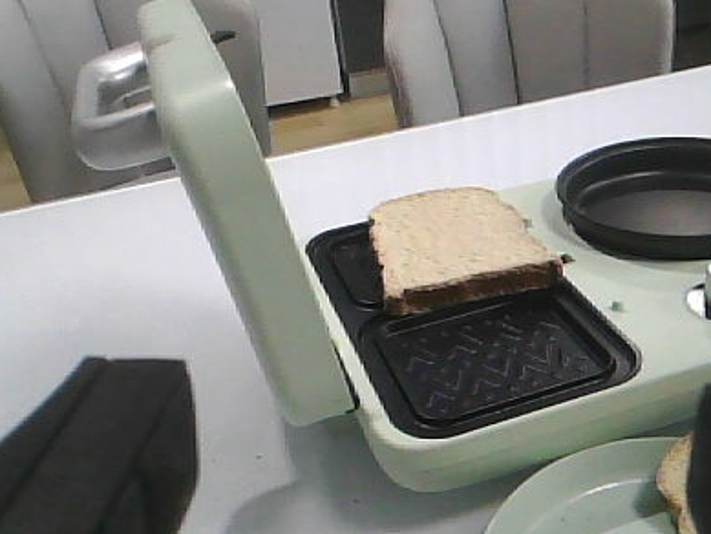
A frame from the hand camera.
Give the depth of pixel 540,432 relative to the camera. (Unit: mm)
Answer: around 434 millimetres
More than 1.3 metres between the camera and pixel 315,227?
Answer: no
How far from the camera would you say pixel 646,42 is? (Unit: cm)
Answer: around 136.1 centimetres
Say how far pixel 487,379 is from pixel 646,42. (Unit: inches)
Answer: around 41.6 inches
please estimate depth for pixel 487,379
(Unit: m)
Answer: around 0.466 metres
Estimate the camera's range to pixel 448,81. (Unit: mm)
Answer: around 1396 millimetres
